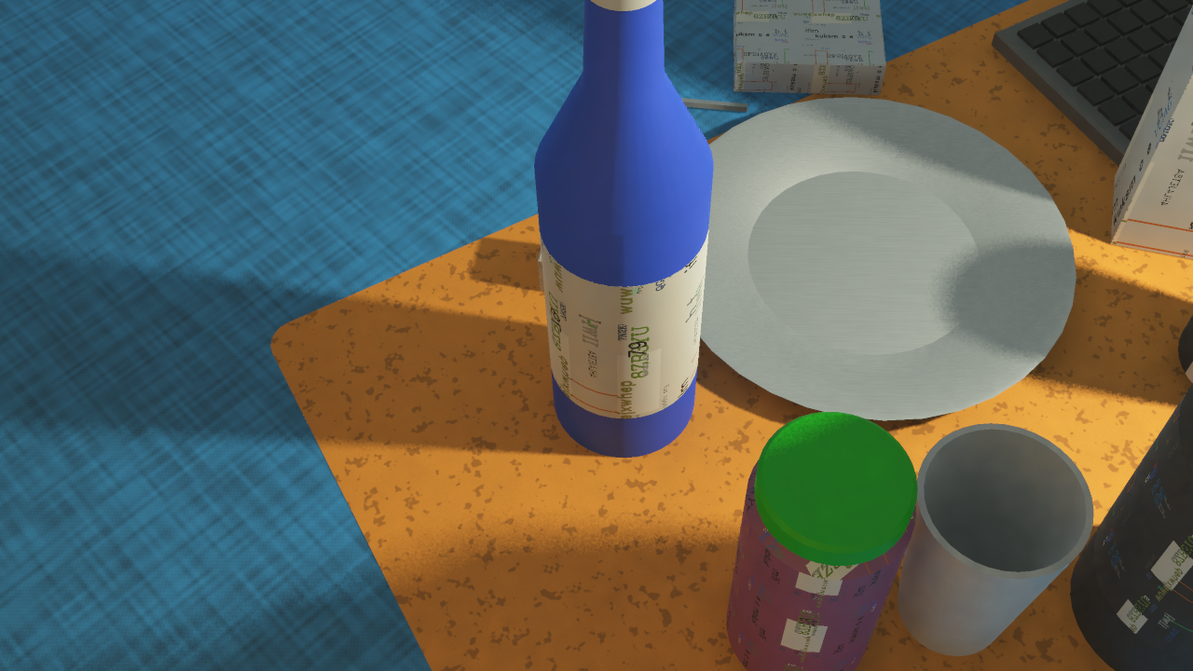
true distance the plate at x=880, y=260 to the spot at pixel x=1012, y=564: 8 inches
proximity winner the plate at x=880, y=260 vs the cup at x=994, y=524: the cup
nearest pick (the box at x=808, y=47, the jar at x=819, y=543): the jar
measured depth of the spot at pixel x=778, y=195: 31 inches
depth reading for the spot at pixel x=1012, y=564: 25 inches
camera depth of the spot at pixel x=262, y=349: 29 inches
farther target (the spot at pixel x=1008, y=646, the spot at pixel x=128, y=210): the spot at pixel x=128, y=210
distance from camera to the spot at pixel x=798, y=65: 32 inches
